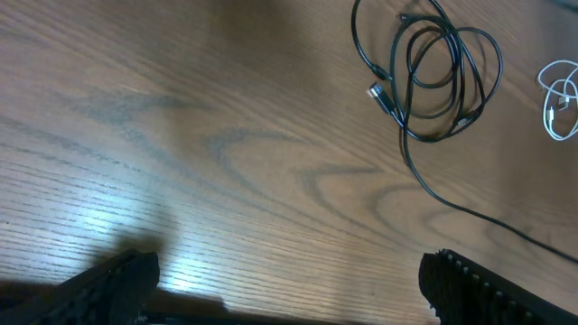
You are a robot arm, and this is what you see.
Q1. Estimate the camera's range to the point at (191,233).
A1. Close to 290 millimetres.

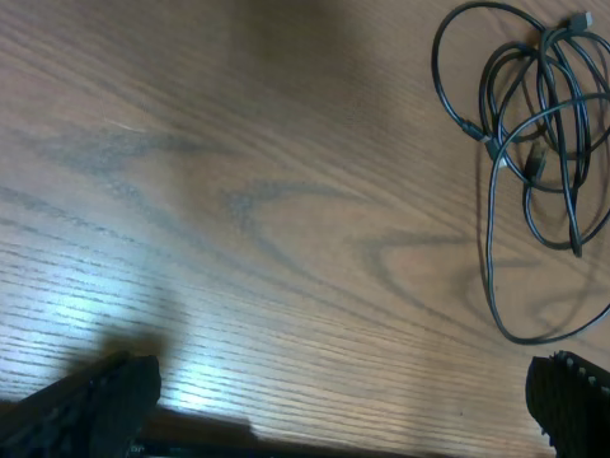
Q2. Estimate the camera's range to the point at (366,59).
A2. Close to 316 millimetres.

